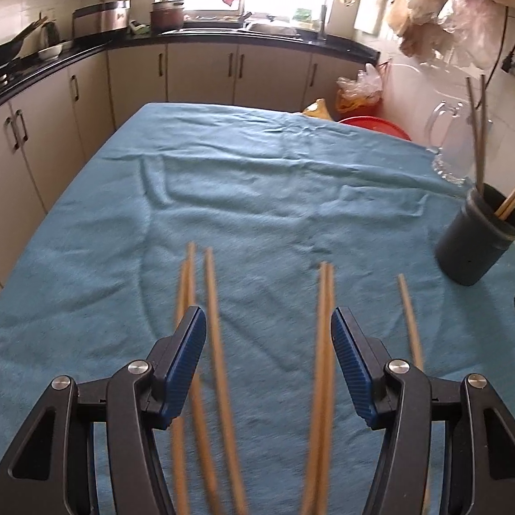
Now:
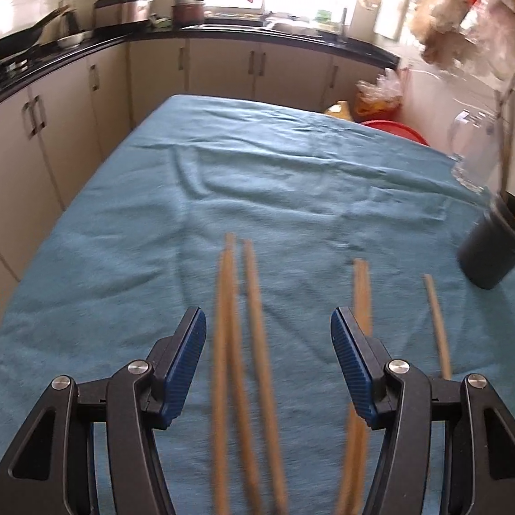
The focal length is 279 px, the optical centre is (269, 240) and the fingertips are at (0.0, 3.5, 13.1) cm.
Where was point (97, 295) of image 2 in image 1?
[66, 309]
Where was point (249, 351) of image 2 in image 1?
[207, 360]
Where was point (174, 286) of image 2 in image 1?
[137, 298]
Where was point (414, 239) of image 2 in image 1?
[388, 238]
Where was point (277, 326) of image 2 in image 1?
[236, 335]
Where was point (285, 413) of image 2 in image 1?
[244, 423]
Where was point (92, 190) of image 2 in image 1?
[63, 205]
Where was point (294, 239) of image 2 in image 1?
[258, 245]
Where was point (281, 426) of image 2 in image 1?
[241, 435]
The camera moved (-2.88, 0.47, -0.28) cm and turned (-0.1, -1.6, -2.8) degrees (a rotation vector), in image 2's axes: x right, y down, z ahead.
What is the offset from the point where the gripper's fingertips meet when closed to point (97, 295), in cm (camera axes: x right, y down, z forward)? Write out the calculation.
Same point in image 1: (66, 309)
Lens distortion: too large to triangulate
Depth ≈ 19.0 cm
Right of the camera ≈ -13.8 cm
Down from the camera ≈ 4.4 cm
Offset = (right, down, depth) − fingertips = (-13.8, 4.4, 19.0) − (0.0, 3.5, 13.1) = (-13.8, 0.9, 5.9) cm
Between the fingers? no
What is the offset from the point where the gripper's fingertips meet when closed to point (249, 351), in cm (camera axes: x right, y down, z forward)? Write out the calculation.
Same point in image 1: (207, 360)
Lens distortion: too large to triangulate
Depth ≈ 18.7 cm
Right of the camera ≈ -1.4 cm
Down from the camera ≈ 7.8 cm
Offset = (right, down, depth) − fingertips = (-1.4, 7.8, 18.7) − (0.0, 3.5, 13.1) = (-1.4, 4.3, 5.6) cm
Between the fingers? no
